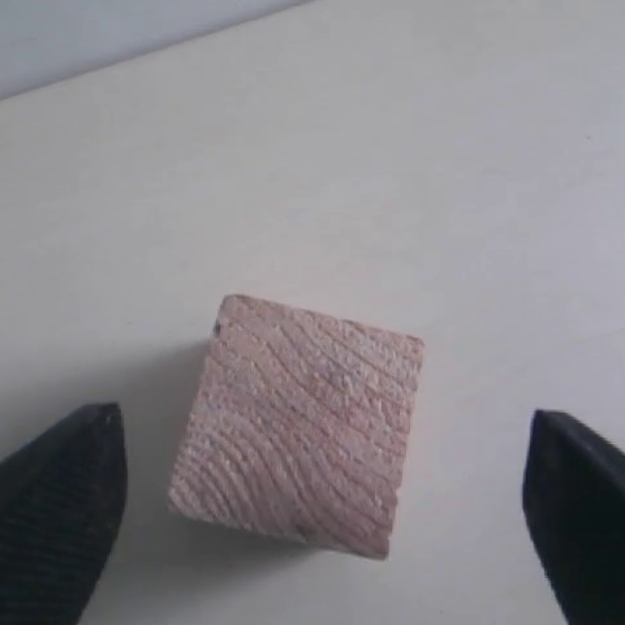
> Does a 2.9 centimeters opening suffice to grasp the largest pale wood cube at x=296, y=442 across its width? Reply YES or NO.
NO.
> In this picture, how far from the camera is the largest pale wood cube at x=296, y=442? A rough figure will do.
About 6 inches.
